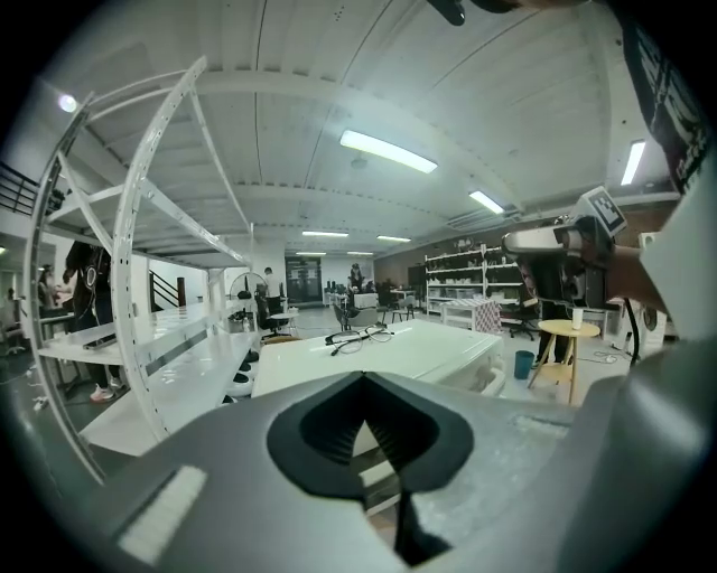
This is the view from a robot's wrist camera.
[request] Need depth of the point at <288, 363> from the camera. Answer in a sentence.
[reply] The z-distance from the camera to the point at <288, 363> is 0.8ft.
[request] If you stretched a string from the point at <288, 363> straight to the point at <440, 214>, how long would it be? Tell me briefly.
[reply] Straight-line distance, the point at <288, 363> to the point at <440, 214>: 15.8ft.
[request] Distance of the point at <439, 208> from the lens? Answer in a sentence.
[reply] Seen from the camera, the point at <439, 208> lies at a depth of 12.0ft.
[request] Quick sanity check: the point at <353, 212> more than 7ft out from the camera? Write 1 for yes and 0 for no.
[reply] 1
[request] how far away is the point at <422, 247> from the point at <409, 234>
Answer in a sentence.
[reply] From the point at <409, 234> to the point at <422, 247> it is 2.1ft.
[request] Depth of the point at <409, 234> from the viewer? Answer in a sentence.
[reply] The estimated depth of the point at <409, 234> from the camera is 16.7ft.
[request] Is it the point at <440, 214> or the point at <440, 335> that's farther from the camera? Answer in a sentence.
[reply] Seen from the camera, of the point at <440, 214> and the point at <440, 335> the further one is the point at <440, 214>.
